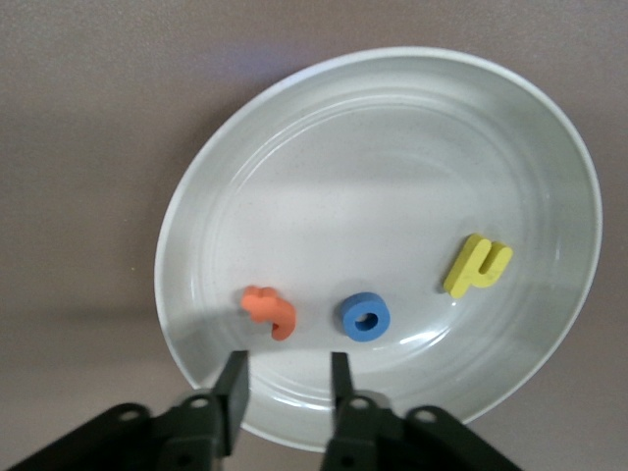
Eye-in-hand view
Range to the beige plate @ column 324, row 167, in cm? 16.4 cm
